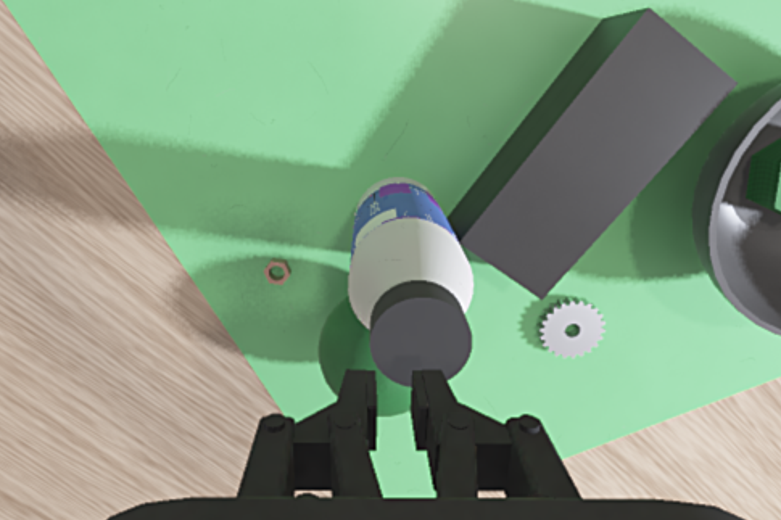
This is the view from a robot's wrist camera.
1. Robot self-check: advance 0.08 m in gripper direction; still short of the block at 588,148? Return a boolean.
True
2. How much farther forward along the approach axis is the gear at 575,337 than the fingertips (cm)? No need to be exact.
About 14 cm along the axis.
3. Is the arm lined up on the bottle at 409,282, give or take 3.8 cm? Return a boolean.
True
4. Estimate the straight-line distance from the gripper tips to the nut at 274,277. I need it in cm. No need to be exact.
16 cm from the fingertips.
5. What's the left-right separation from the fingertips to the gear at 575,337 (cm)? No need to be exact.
12 cm right or so.
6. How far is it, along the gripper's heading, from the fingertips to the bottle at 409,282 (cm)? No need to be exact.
3 cm forward.
